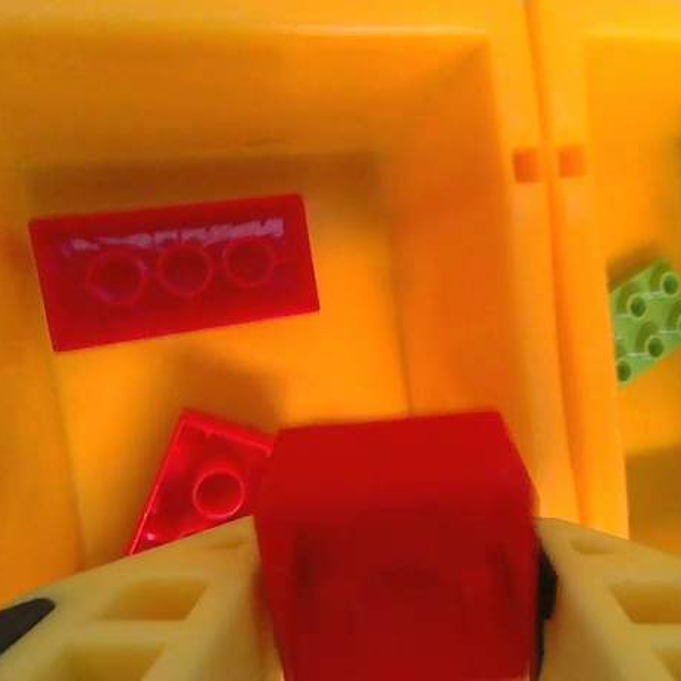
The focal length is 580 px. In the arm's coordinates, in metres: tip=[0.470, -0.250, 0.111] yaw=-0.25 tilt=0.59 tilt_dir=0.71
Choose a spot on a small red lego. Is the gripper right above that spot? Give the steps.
Small red lego: at (214, 464)
Going straight down, the gripper lands at: (409, 544)
Offset right in the image: about -0.027 m
Offset up in the image: about 0.000 m
Image right, in the arm's axes = (cos(yaw), sin(yaw)) = (cos(-0.25), sin(-0.25)) = (0.969, -0.247)
Image up, in the arm's axes = (-sin(yaw), cos(yaw)) = (0.247, 0.969)
Move = offset right * image right + offset up * image up = -0.027 * (0.969, -0.247) + 0.000 * (0.247, 0.969) = (-0.026, 0.007) m
Target = tip + move = (0.470, -0.250) + (-0.026, 0.007) = (0.444, -0.243) m
Distance to move = sqrt((-0.026)^2 + 0.007^2) = 0.027 m
Lined up (within 0.02 m)? 0.027 >= 0.02, so no
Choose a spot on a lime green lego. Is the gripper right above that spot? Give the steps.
Lime green lego: at (655, 321)
Going straight down, the gripper lands at: (409, 544)
Offset right in the image: about 0.120 m
Offset up in the image: about 0.040 m
Image right, in the arm's axes = (cos(yaw), sin(yaw)) = (cos(-0.25), sin(-0.25)) = (0.969, -0.247)
Image up, in the arm's axes = (-sin(yaw), cos(yaw)) = (0.247, 0.969)
Move = offset right * image right + offset up * image up = 0.120 * (0.969, -0.247) + 0.040 * (0.247, 0.969) = (0.126, 0.009) m
Target = tip + move = (0.470, -0.250) + (0.126, 0.009) = (0.596, -0.241) m
Distance to move = sqrt(0.126^2 + 0.009^2) = 0.126 m
Lined up (within 0.02 m)? 0.126 >= 0.02, so no
